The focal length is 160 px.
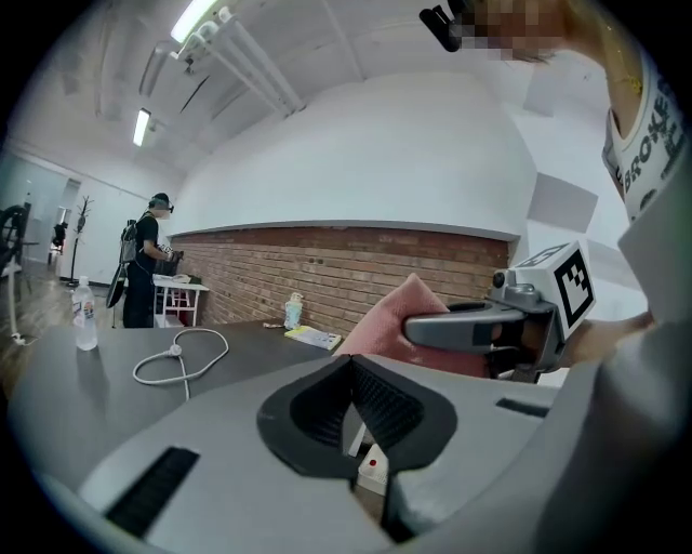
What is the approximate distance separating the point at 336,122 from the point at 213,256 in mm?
1962

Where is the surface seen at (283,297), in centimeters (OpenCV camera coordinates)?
(-46.7, 16.2, 113.9)

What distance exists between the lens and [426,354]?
0.431ft

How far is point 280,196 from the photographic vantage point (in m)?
1.130

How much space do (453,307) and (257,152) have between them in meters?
2.225

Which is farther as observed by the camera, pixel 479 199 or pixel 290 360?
pixel 479 199

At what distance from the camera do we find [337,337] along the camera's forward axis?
90.1cm

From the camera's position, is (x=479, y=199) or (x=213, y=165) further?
(x=213, y=165)

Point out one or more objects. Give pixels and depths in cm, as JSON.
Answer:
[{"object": "cloth", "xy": [389, 319], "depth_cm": 14.7}]

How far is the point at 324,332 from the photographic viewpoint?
94.4cm

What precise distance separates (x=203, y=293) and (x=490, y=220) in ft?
9.038

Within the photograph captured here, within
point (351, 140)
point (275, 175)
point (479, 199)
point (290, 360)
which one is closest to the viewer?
point (290, 360)

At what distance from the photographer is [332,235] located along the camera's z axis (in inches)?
41.29

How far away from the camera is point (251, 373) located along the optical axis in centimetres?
41.3

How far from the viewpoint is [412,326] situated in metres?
0.134

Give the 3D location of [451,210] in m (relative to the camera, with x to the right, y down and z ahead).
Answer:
(0.502, -0.313, 0.690)

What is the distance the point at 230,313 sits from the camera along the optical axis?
1.377 meters

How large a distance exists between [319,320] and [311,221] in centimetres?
62.8
